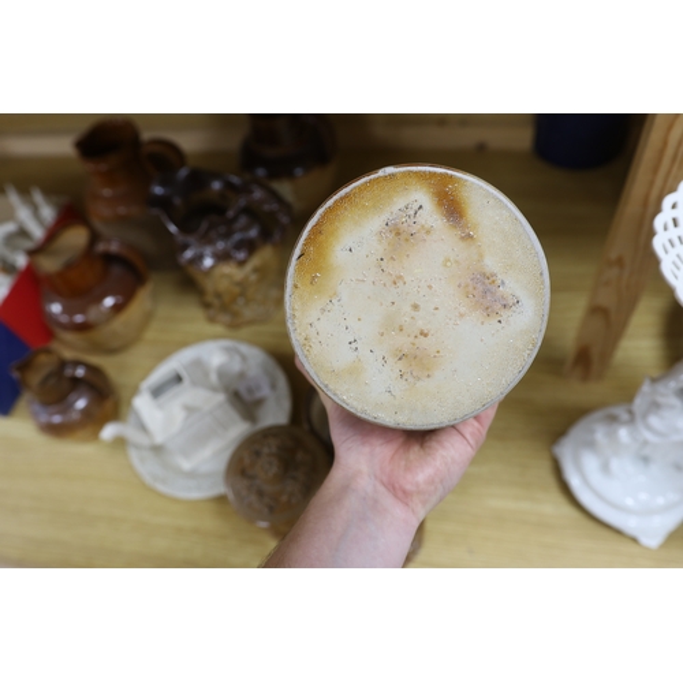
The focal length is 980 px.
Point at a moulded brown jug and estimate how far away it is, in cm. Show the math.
Location: (127, 186)
Edge pixels: (107, 119), (150, 267)
Size in the image = √((150 - 107)² + (267 - 119)²) = 154 px
Real size ≈ 15.2 cm
Distance = focal length × real size / size in the image = 980 × 15.2 / 154 = 96.7 cm
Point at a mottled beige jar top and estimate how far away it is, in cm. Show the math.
Location: (417, 295)
Edge pixels: (308, 369), (526, 221)
Size in the image = √((526 - 308)² + (369 - 221)²) = 263 px
Real size ≈ 18.5 cm
Distance = focal length × real size / size in the image = 980 × 18.5 / 263 = 68.9 cm
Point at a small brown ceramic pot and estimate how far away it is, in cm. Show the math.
Location: (275, 476)
Edge pixels: (245, 518), (308, 433)
Size in the image = √((308 - 245)² + (518 - 433)²) = 106 px
Real size ≈ 9.0 cm
Distance = focal length × real size / size in the image = 980 × 9.0 / 106 = 83.2 cm
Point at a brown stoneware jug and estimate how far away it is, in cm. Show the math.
Location: (227, 241)
Edge pixels: (185, 167), (269, 317)
Size in the image = √((269 - 185)² + (317 - 167)²) = 172 px
Real size ≈ 16.4 cm
Distance = focal length × real size / size in the image = 980 × 16.4 / 172 = 93.4 cm
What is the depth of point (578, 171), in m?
1.066
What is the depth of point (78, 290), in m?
0.931
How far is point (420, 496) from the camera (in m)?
0.754
